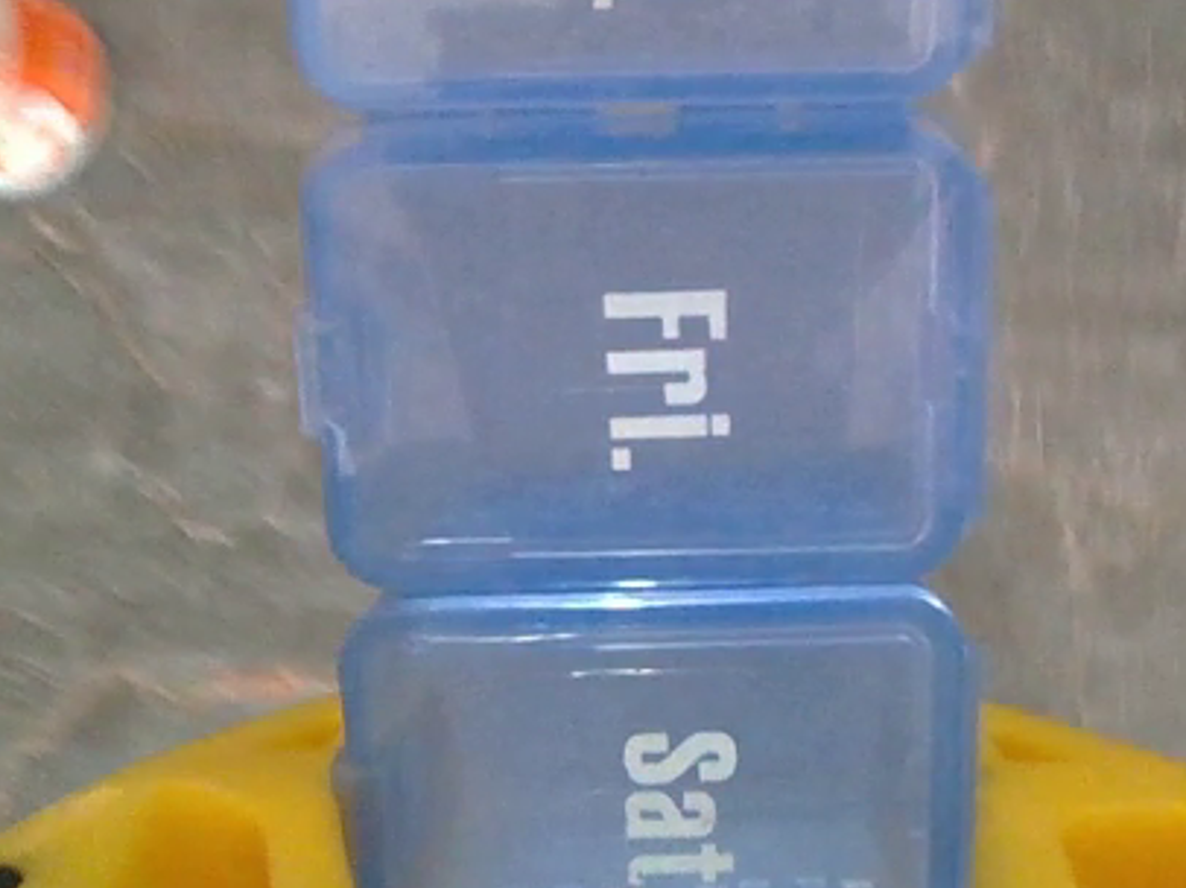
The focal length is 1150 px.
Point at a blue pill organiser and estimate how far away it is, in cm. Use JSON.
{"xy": [644, 795], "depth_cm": 7.0}
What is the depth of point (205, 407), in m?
0.23
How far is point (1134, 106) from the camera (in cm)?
20.5
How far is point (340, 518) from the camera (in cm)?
6.8
